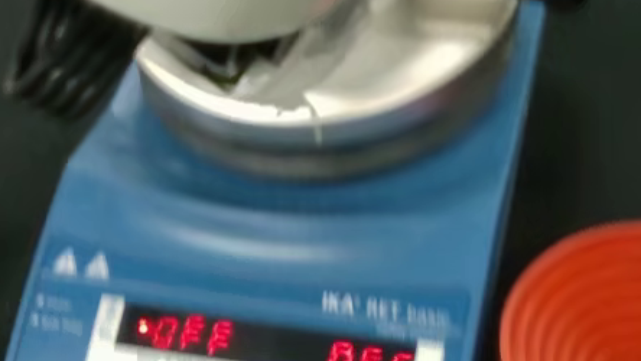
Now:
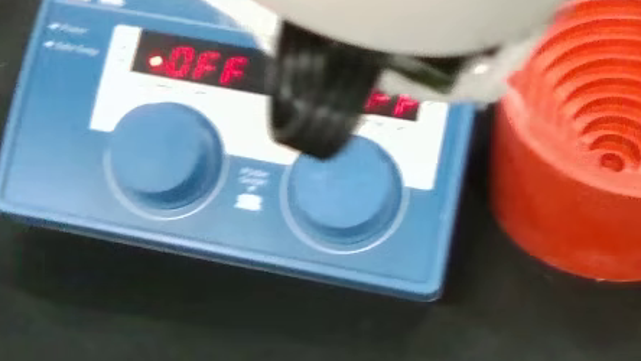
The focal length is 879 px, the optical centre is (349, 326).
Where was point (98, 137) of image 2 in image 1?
out of view
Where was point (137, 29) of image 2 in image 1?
[121, 299]
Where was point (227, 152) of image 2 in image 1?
out of view
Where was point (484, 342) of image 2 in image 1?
out of view
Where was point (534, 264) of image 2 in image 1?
out of view
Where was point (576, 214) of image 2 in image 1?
out of view
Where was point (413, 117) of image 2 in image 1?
out of view
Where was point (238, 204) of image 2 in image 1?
out of view
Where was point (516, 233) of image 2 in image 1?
out of view
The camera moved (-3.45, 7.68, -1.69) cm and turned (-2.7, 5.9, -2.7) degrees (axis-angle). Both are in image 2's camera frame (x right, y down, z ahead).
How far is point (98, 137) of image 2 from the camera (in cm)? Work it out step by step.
Match in image 1: out of view, so can't triangulate
Depth ≈ 30.8 cm
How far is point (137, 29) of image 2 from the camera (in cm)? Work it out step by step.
Match in image 1: (121, 299)
Lens distortion: small
With the camera's turn undone = (121, 299) rotated by (2.7, -5.9, 2.7) degrees = (23, 243)
Shift in y = 243 - 29 = 214 px
Pixels from centre = 243 - 326 = -83 px
Depth = (focal length * move down - pixels from centre * move ahead) / shift = (879 * 7.68 - (-83) * (-1.69)) / 214 = (6750.72 - 140.27) / 214 = 6610.45 / 214 = 30.9 cm
